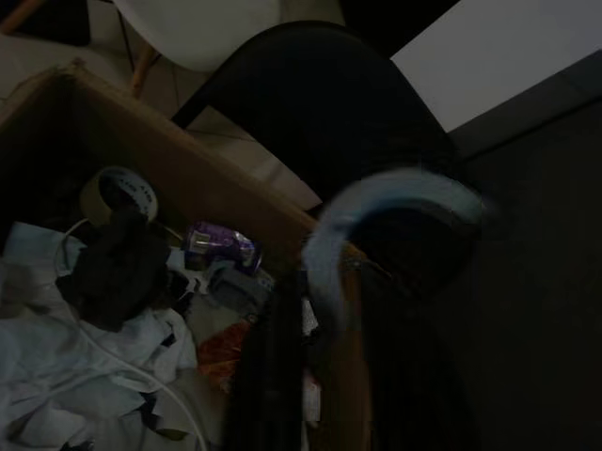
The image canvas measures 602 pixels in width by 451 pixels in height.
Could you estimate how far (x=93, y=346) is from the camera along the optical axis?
0.916ft

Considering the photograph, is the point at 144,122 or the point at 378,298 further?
the point at 144,122

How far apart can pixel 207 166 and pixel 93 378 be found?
0.204m

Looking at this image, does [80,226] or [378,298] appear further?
[80,226]

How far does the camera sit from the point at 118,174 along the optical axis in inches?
15.58

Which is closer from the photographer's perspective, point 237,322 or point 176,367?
point 176,367

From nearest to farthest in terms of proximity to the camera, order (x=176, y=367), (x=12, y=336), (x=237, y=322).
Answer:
(x=12, y=336) → (x=176, y=367) → (x=237, y=322)

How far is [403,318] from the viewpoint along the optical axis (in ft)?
0.271

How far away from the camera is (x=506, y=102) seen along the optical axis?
1.371 ft

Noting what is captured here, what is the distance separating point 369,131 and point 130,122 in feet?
0.815

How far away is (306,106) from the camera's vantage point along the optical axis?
1.415 feet

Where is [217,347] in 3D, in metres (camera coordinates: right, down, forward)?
(-0.080, 0.122, 0.361)

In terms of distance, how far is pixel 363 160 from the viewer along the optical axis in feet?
1.467

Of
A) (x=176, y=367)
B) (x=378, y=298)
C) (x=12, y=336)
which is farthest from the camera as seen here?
(x=176, y=367)

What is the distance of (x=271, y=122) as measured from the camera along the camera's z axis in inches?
17.38

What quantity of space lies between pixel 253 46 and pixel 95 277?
28.6 centimetres

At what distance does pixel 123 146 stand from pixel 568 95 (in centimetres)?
47.6

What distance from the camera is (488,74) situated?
0.430 meters

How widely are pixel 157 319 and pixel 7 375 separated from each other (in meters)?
0.109

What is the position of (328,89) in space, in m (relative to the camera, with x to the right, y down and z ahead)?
(0.029, -0.142, 0.421)

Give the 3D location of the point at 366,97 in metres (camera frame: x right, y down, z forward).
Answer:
(0.070, -0.133, 0.419)

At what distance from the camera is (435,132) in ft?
1.396

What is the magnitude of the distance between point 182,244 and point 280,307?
372 mm
